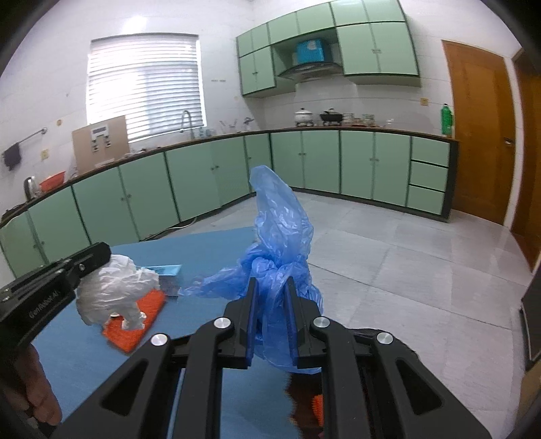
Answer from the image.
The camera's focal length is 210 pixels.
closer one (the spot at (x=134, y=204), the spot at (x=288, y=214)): spot at (x=288, y=214)
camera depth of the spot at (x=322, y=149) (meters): 2.08
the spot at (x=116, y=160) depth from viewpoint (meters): 1.38
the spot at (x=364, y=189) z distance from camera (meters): 1.96
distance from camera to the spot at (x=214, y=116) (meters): 2.37
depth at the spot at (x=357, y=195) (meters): 2.05
